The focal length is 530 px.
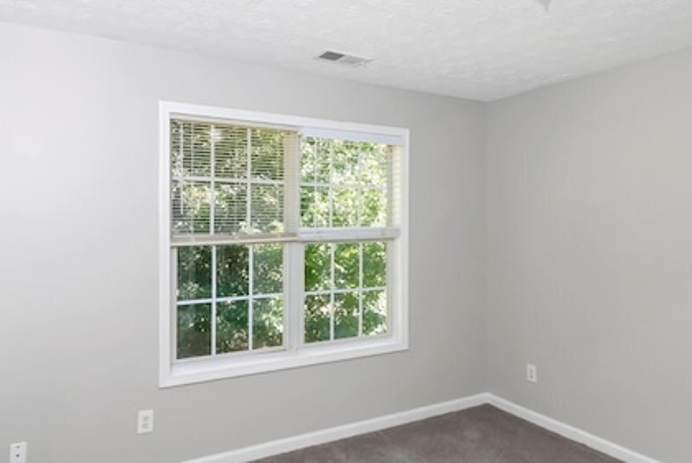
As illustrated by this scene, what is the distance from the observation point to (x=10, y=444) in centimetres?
266

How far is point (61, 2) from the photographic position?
2.38 meters

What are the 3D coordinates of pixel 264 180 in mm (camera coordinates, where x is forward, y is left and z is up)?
(3383, 511, 322)

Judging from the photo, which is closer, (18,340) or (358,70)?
(18,340)

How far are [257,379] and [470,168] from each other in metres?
2.24

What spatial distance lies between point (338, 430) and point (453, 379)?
1.04m

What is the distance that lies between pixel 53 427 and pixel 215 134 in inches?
70.3

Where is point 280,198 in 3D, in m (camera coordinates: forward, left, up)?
(3.45, 0.41, 0.21)

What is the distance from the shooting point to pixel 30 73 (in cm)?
267

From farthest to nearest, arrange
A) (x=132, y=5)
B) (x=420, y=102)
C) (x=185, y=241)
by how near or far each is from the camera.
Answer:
(x=420, y=102) > (x=185, y=241) > (x=132, y=5)

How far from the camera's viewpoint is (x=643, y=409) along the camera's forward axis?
3.10 metres

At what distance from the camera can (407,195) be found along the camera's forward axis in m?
3.84

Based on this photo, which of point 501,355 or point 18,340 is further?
point 501,355

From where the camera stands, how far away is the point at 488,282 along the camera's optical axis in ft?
13.8

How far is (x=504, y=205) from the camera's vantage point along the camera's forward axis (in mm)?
4055

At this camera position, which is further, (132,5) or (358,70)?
(358,70)

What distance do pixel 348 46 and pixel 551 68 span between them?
4.30 feet

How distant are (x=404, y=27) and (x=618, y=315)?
217 cm

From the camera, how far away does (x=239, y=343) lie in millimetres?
3385

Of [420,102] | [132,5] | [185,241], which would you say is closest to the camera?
[132,5]

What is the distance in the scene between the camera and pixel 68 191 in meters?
2.77

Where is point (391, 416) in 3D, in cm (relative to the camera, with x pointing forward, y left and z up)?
(379, -33, -132)

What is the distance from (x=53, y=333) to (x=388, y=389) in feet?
7.08
